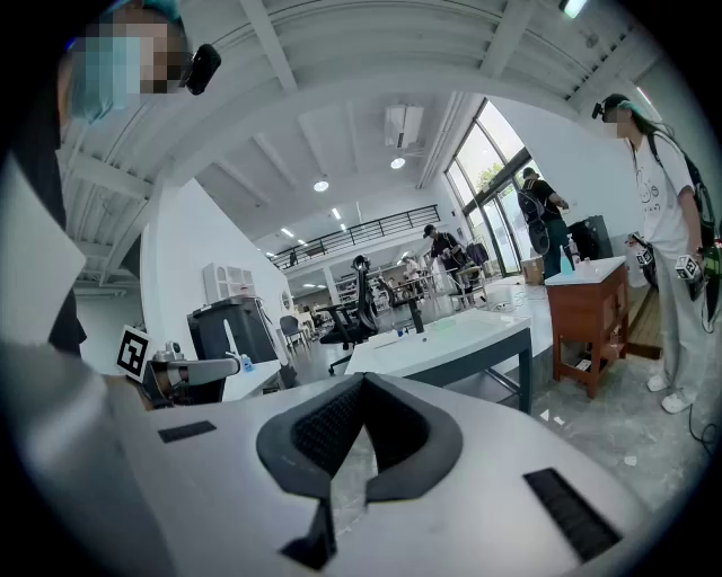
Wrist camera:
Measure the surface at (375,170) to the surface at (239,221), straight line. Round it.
20 ft.
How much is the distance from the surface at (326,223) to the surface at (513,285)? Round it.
22 ft.
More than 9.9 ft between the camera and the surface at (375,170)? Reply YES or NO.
YES.
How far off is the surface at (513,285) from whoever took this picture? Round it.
10 ft.
